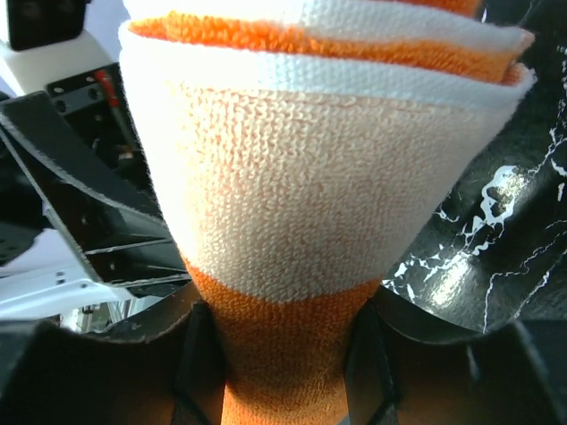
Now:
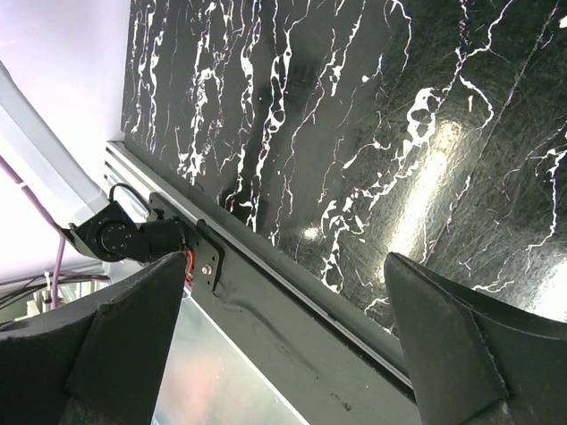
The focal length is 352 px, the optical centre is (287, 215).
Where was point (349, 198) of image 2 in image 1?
[403, 264]
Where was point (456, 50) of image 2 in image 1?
[550, 131]
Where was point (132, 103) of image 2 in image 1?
hidden
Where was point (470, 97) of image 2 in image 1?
[561, 184]
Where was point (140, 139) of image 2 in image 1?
hidden
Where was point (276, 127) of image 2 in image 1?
hidden
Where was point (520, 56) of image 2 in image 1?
out of view
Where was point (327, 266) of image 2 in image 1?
hidden
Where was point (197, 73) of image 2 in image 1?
hidden
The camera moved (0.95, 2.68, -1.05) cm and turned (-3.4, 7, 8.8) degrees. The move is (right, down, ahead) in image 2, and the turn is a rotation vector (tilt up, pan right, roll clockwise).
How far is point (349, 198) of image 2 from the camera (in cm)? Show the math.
Same point in image 1: (403, 264)
Lens distortion: small
Without the rotation = (403, 264) rotated by (3.4, -7, -8.8) degrees = (361, 227)
Shift in y = 227 - 198 = 29 px
Pixels from centre = 227 - 215 = 12 px
Depth = (focal length · move down - pixels from centre · move ahead) / shift = (352 · 2.68 - 12 · (-1.05)) / 29 = (943.36 - (-12.6)) / 29 = 955.96 / 29 = 33.0 cm
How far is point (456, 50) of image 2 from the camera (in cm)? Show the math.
Same point in image 1: (550, 131)
Lens distortion: small
Without the rotation = (550, 131) rotated by (3.4, -7, -8.8) degrees = (476, 82)
Shift in y = 82 - 50 = 32 px
Pixels from centre = 82 - 215 = -133 px
Depth = (focal length · move down - pixels from centre · move ahead) / shift = (352 · 2.68 - (-133) · (-1.05)) / 32 = (943.36 - 139.65) / 32 = 803.71 / 32 = 25.1 cm
